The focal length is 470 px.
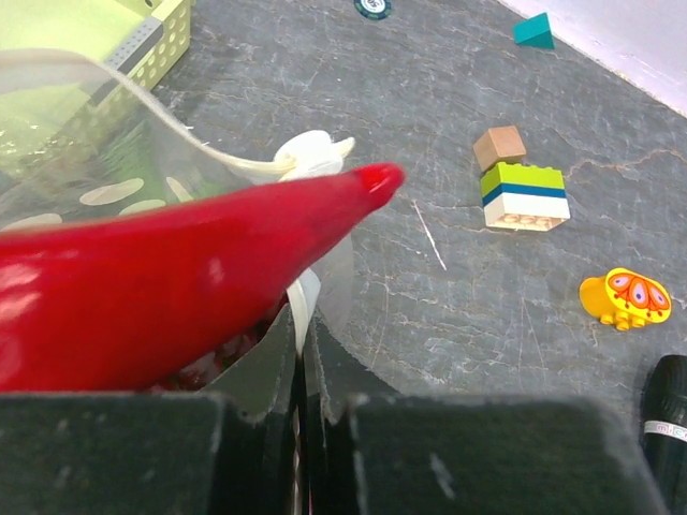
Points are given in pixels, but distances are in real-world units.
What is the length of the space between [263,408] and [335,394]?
1.3cm

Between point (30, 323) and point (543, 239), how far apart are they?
0.441m

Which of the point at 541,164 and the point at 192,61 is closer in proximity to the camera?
the point at 192,61

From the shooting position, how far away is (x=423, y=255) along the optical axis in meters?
0.408

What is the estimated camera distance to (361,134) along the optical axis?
0.432 metres

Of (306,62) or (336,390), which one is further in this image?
(306,62)

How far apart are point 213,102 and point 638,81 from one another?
0.480 meters

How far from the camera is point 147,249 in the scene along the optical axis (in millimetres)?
93

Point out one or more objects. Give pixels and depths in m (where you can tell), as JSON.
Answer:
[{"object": "black cylinder", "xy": [677, 413], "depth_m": 0.382}, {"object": "yellow toy", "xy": [626, 297], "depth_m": 0.410}, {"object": "zipper strip", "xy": [306, 290]}]

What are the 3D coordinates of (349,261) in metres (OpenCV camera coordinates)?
(0.004, 0.003, 0.387)

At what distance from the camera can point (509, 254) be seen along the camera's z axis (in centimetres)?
43.2

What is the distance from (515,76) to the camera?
1.668 ft

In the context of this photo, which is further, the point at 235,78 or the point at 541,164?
the point at 541,164

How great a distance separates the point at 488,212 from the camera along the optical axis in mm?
434

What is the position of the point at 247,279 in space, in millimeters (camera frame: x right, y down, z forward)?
(-23, 5, 110)

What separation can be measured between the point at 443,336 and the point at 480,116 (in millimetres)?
231

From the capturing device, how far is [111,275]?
3.47 inches

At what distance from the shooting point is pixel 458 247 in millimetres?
421
